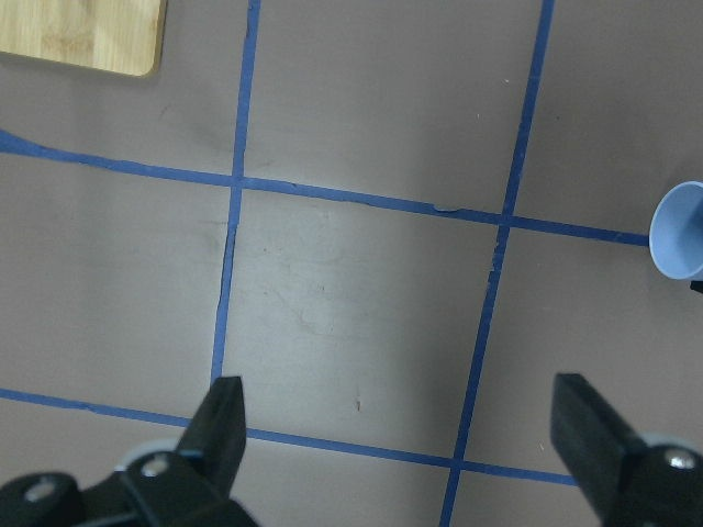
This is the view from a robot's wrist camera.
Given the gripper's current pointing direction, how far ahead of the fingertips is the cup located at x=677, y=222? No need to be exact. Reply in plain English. Along where the gripper points, the separation between its tips and the cup located at x=677, y=222 is 11in.
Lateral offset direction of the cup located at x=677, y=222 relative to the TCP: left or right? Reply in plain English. Compared with the jaws, the cup located at x=677, y=222 is off to the right.
